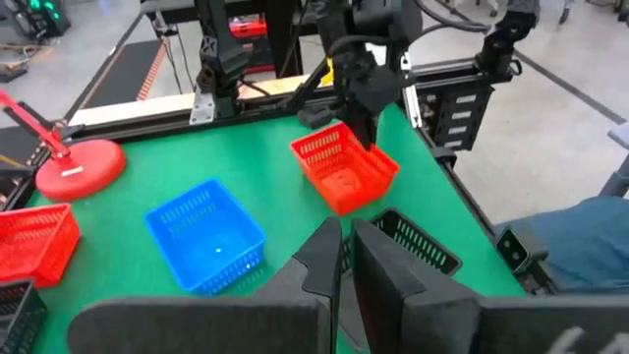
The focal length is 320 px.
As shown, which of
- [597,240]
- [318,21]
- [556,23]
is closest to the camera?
[318,21]

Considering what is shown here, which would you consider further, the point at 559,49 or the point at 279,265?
the point at 559,49

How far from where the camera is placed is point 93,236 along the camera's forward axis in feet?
1.610

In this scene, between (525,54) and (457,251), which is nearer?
(457,251)

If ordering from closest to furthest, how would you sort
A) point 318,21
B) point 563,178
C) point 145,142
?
point 318,21 < point 145,142 < point 563,178

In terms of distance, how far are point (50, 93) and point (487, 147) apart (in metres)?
3.279

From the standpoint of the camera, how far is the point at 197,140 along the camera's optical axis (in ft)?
2.141

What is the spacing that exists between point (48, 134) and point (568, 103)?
8.006 ft

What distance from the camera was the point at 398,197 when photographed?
0.498 m

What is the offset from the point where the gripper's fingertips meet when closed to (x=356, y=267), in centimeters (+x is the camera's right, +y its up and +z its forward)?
(0.2, -0.8, -1.1)

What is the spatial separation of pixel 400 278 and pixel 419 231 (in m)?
0.341

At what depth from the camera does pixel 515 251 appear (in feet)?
1.252

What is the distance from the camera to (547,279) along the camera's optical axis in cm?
35.5

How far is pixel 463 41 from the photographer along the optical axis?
8.405 feet

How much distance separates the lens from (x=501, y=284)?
384mm

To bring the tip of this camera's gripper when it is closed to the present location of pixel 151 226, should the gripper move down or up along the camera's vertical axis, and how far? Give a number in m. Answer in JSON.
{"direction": "down", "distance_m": 0.043}

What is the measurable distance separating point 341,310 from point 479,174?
1.411 m

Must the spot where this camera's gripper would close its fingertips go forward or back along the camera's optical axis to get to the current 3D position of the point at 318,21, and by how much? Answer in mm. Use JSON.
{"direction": "forward", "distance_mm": 282}

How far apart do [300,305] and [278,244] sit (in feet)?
1.405

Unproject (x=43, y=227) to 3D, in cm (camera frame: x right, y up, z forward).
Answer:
(-41.3, -7.1, 47.6)

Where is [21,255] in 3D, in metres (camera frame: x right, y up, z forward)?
(-0.431, -0.109, 0.459)

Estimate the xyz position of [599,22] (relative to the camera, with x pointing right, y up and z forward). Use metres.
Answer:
(2.424, 1.361, 2.715)

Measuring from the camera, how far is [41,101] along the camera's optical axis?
250.4 cm

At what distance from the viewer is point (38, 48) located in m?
3.401

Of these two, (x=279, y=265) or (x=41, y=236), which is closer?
(x=279, y=265)

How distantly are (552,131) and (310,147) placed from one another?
5.864 feet

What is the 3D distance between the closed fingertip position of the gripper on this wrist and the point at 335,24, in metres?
0.352
